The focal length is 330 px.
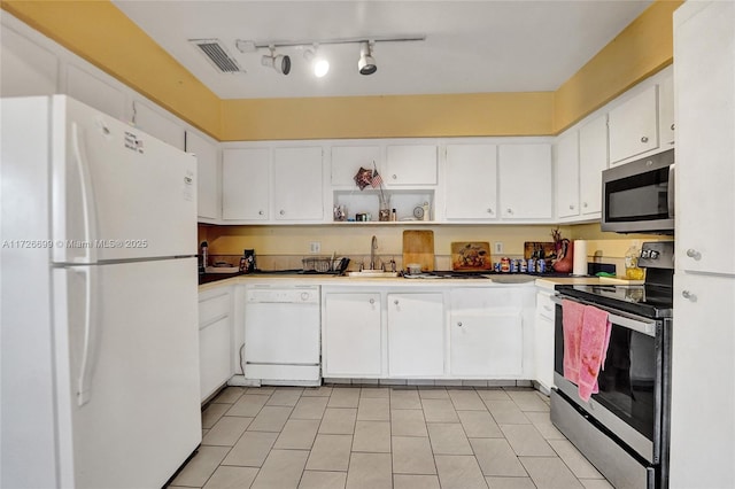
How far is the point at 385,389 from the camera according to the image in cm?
268

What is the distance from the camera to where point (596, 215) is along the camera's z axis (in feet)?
7.84

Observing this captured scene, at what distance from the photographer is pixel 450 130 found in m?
2.96

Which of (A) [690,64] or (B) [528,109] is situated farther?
(B) [528,109]

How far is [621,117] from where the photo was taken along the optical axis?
2.14 metres

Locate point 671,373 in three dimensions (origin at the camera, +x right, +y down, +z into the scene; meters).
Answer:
(1.24, 0.53, 1.36)

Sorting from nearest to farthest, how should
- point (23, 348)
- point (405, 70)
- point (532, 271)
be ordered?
point (23, 348)
point (405, 70)
point (532, 271)

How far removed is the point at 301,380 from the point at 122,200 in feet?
6.40

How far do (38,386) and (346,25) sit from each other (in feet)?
7.48

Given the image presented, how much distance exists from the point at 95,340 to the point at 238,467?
1.04 metres

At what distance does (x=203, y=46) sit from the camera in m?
2.24

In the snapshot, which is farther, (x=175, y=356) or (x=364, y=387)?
(x=364, y=387)

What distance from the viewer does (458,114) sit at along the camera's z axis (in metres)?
2.97

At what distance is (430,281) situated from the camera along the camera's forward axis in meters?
2.63

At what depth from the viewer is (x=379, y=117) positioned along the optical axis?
3002 mm

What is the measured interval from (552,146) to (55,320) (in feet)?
11.3

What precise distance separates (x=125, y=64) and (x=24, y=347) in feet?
5.47

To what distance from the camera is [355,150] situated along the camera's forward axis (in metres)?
3.00

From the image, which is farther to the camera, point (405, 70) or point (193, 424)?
point (405, 70)

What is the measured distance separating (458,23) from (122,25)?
1.99m

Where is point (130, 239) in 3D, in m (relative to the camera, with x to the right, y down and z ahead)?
(-0.95, -0.02, 1.33)

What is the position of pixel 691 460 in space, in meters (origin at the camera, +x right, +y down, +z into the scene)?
(1.19, 0.79, 1.22)

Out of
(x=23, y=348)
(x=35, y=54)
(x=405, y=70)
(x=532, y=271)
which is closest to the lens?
(x=23, y=348)
